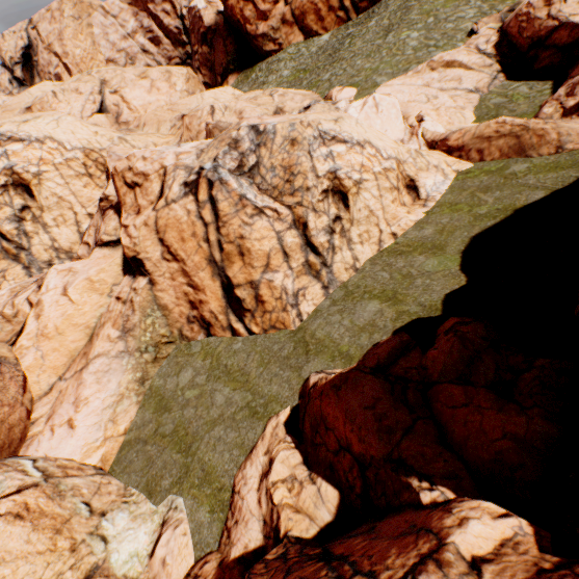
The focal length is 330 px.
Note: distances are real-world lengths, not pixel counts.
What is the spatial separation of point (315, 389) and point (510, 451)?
217 inches

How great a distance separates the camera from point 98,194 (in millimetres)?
27798

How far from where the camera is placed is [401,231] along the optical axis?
52.6 ft

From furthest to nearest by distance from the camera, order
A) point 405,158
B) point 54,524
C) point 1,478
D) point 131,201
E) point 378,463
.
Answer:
1. point 131,201
2. point 405,158
3. point 1,478
4. point 54,524
5. point 378,463

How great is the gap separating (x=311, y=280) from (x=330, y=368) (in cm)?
434

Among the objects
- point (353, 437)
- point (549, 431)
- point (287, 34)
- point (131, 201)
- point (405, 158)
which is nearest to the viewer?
point (549, 431)

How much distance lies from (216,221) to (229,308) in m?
4.07

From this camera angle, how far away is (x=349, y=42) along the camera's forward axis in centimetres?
3773

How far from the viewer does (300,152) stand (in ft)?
47.7

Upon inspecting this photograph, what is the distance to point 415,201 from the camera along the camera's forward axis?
677 inches

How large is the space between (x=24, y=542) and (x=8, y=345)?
39.4ft

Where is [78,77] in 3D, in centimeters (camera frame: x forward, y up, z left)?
(4282, 2804, 2790)

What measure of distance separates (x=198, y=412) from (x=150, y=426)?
2.55 m

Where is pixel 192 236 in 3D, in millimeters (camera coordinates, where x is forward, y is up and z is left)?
(15569, 2511, 4569)

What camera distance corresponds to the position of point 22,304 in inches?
725

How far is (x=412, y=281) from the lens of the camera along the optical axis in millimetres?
13436

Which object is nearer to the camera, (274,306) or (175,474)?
(175,474)

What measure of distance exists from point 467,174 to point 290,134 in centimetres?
954

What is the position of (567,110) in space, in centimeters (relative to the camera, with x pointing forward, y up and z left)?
(1674, 899, -1393)

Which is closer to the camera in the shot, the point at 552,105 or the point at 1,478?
the point at 1,478

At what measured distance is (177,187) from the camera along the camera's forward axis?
15.8 meters

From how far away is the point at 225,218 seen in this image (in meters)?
14.8

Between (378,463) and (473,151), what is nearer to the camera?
(378,463)
